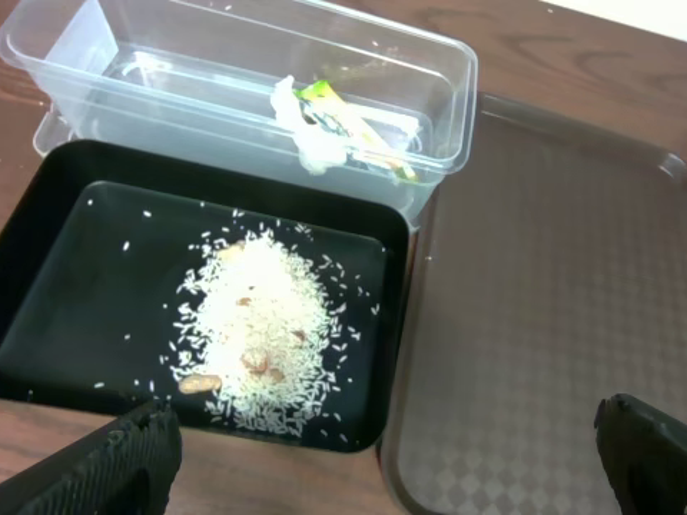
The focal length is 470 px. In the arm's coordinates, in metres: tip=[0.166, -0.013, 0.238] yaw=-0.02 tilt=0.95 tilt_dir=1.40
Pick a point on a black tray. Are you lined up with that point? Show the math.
Black tray: at (59, 328)
Where the gripper would land if lowered straight down: (300, 474)
Error right in the picture ≈ -0.175 m
Error up in the picture ≈ 0.088 m
Picture right, in the arm's axes = (cos(yaw), sin(yaw)) = (cos(-0.02), sin(-0.02)) = (1.000, -0.020)
Picture up, in the arm's axes = (-sin(yaw), cos(yaw)) = (0.020, 1.000)
Move = error right * picture right + error up * picture up = -0.175 * (1.000, -0.020) + 0.088 * (0.020, 1.000) = (-0.173, 0.091) m
New position = tip + move = (0.166, -0.013) + (-0.173, 0.091) = (-0.007, 0.078) m
Length of the move = sqrt((-0.173)^2 + 0.091^2) = 0.195 m
Lined up (within 0.02 m)? 0.195 >= 0.02, so no
